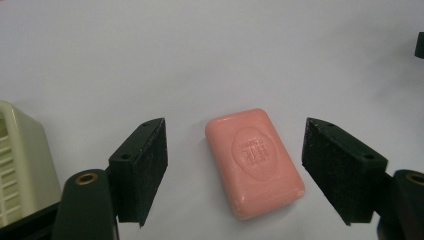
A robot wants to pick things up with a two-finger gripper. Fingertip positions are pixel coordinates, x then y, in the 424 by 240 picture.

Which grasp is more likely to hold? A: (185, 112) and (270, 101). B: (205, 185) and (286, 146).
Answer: B

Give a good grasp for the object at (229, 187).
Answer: [[196, 184], [293, 145]]

